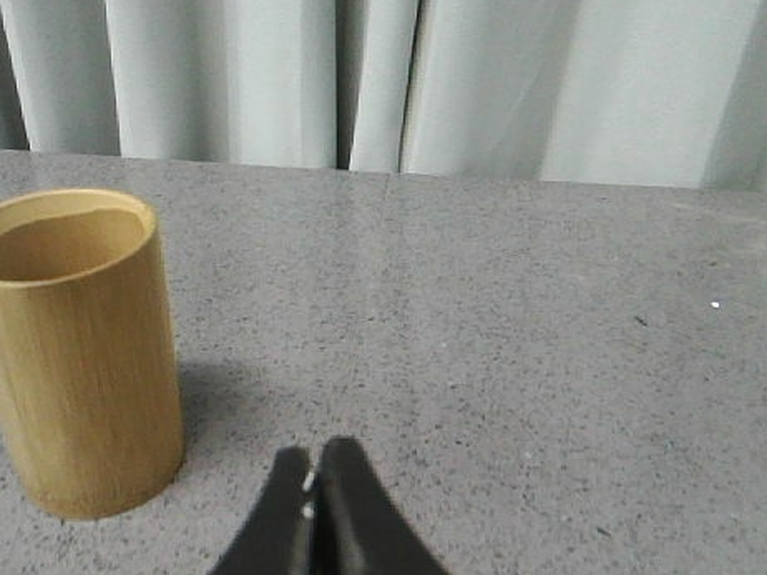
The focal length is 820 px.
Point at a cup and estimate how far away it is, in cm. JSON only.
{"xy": [47, 251], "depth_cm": 36.6}
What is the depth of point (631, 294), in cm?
52.1
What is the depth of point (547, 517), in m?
0.370
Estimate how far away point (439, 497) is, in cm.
38.1
